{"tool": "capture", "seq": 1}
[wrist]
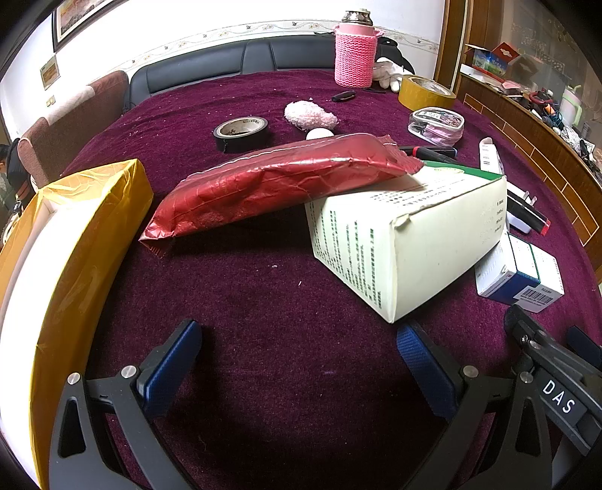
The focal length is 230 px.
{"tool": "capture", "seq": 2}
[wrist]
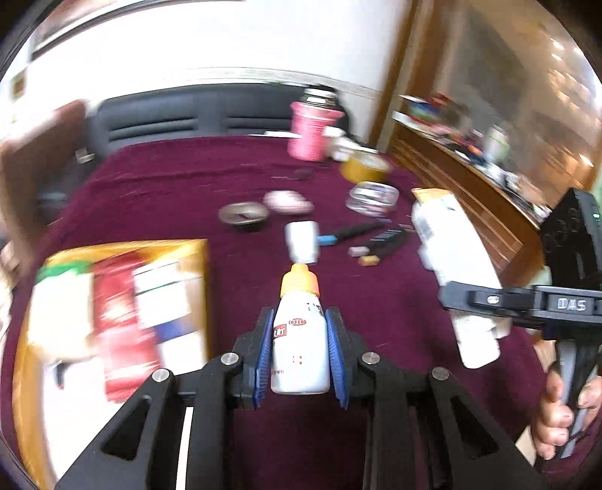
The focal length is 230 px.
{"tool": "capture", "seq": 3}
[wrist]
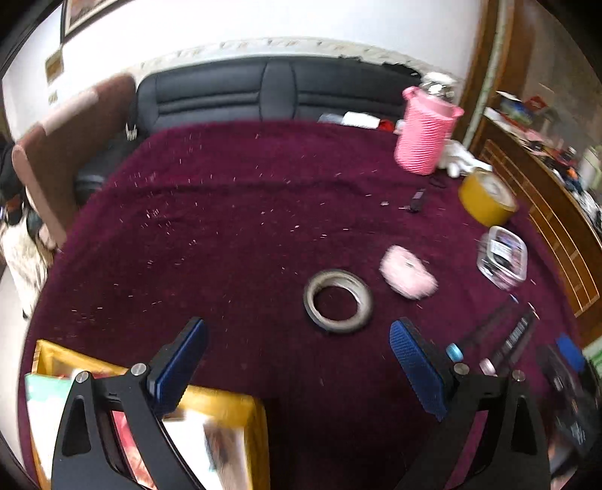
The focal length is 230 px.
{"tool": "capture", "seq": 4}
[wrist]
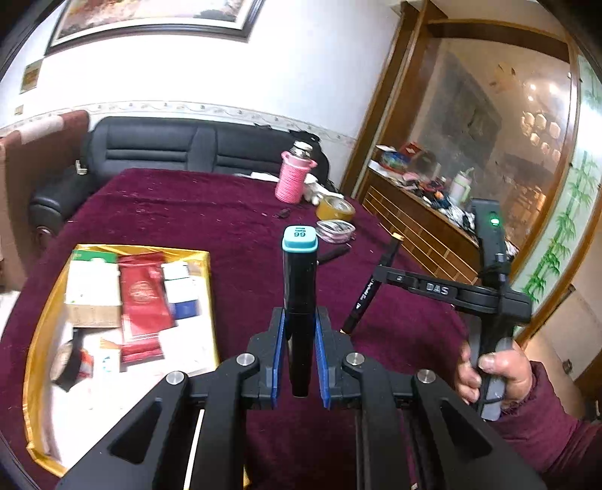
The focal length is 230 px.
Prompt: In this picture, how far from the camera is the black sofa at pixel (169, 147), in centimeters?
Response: 120.3 centimetres.

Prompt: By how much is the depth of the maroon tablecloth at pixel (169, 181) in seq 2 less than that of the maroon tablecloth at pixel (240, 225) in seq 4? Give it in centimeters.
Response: 10.3 centimetres.

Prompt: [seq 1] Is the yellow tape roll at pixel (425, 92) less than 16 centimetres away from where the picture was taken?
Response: No.

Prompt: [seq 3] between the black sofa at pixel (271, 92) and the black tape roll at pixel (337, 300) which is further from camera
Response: The black sofa.

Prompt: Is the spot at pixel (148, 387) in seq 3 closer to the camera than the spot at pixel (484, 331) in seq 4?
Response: Yes.

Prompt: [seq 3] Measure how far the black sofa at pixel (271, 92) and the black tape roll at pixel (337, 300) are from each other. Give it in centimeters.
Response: 118.6 centimetres.

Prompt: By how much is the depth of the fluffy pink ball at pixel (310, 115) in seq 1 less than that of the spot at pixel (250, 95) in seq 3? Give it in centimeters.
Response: 77.9 centimetres.

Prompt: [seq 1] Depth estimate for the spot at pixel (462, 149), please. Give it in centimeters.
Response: 23.7 centimetres.

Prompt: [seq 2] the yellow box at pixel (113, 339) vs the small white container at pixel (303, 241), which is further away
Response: The small white container.

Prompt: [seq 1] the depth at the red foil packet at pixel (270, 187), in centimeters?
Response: 10.0 centimetres.

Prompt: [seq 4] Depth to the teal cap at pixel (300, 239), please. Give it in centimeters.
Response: 9.0 centimetres.

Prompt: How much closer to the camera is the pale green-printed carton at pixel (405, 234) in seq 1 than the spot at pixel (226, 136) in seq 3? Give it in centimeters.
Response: 31.2 centimetres.

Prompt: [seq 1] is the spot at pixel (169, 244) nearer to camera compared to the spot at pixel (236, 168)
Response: No.

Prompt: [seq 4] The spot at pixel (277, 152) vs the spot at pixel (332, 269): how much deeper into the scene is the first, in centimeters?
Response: 107.9 centimetres.

